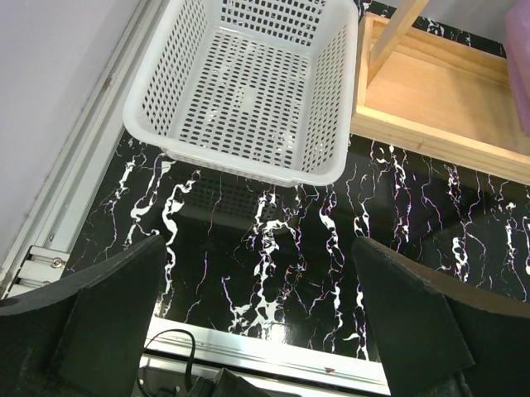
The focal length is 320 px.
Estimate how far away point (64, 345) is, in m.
0.073
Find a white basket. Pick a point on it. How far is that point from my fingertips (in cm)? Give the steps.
Where the fingertips would meet: at (262, 243), depth ≈ 14.9 cm
White basket: at (249, 170), depth ≈ 36.5 cm
Forward = object depth − fingertip depth = 36.5 − 14.9 = 21.6 cm
Right of the fingertips ≈ -1.7 cm
Down from the fingertips ≈ -5.4 cm
Total distance = √(forward² + right² + down²) = √(21.6² + (-1.7)² + (-5.4)²) = 22.3 cm
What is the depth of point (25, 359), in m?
0.061
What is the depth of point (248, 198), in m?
0.465
